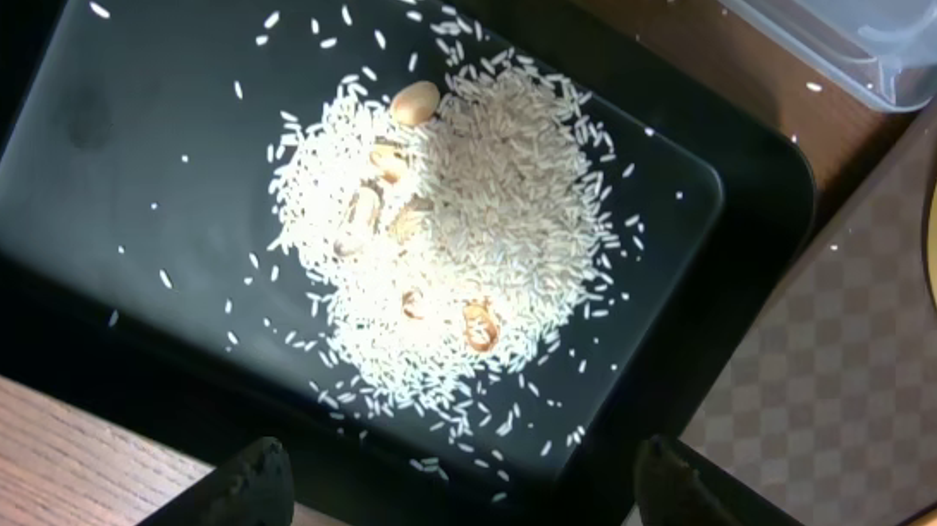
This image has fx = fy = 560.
Reaching the black tray near (102, 165) means the fingers travel 0.130 meters to the left, 0.017 meters up and 0.127 meters forward.
